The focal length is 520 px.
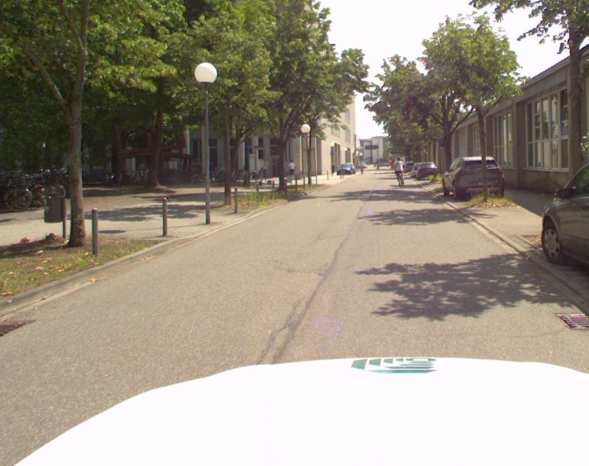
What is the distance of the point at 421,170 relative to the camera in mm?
41761

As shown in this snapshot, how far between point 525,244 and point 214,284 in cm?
519

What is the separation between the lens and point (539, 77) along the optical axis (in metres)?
18.6

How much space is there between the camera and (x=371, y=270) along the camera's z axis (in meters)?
7.47

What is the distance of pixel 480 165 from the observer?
1852cm

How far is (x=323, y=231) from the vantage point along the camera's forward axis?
11.8 metres

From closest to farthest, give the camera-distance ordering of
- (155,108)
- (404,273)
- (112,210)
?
(404,273) → (112,210) → (155,108)

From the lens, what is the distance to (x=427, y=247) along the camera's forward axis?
899 centimetres

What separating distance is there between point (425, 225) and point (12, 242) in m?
8.29

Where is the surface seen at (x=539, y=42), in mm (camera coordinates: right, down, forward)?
(4959, -3743, 9488)

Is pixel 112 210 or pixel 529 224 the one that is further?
pixel 112 210

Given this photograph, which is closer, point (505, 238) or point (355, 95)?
point (505, 238)

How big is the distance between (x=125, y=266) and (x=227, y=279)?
7.54 feet

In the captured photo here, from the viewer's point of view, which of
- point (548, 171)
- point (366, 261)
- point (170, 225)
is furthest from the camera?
point (548, 171)

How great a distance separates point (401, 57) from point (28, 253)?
860 inches

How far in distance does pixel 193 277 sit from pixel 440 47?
466 inches

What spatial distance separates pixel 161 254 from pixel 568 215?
22.7 ft

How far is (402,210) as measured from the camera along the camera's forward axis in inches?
630

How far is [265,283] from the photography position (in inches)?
279

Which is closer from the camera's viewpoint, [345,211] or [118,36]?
[118,36]

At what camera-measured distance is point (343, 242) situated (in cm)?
999

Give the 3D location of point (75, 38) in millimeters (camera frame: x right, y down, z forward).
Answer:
(-3697, -3351, 9487)

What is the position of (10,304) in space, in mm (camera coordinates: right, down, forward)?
(-3029, 724, 6573)
